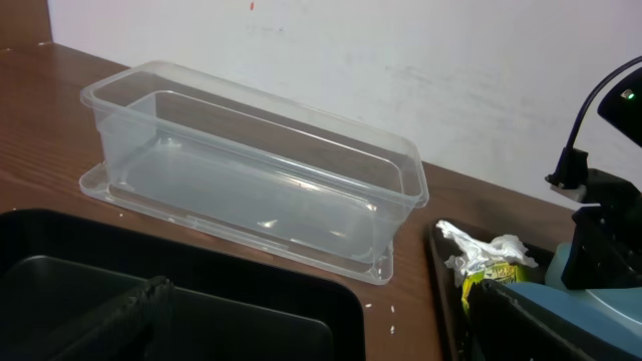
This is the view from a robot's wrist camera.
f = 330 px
As viewed from the wrist camera, by how much is the black tray at (259, 312) above or below the gripper's line? In cm, please. No need to be exact. Say it as you would aloud. fourteen centimetres down
Say the depth of the black tray at (259, 312). In cm, please. No need to be exact. Say it as you would aloud. twenty-six centimetres
L/R offset to the black tray at (259, 312) from the tips? In cm, please. No need to be exact. Say it as you would aloud. five centimetres left
